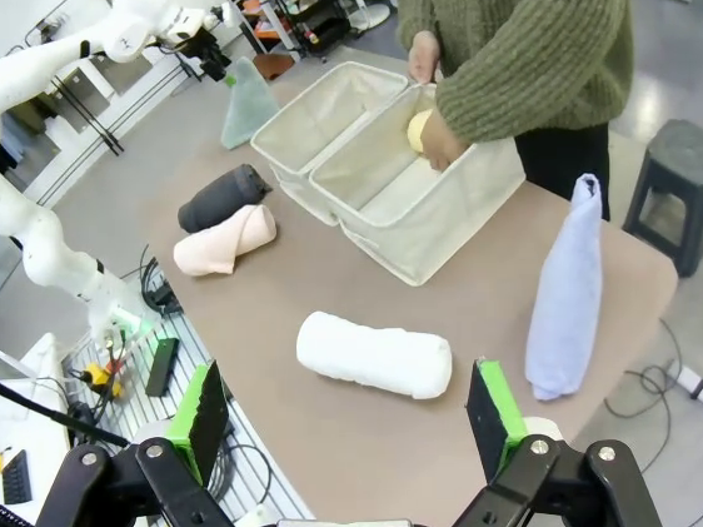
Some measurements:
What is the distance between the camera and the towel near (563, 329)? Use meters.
0.479
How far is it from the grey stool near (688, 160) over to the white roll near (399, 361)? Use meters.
1.191
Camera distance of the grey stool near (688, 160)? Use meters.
1.071
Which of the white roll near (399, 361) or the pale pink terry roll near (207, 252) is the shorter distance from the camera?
white roll
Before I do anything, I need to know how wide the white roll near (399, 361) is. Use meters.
0.075
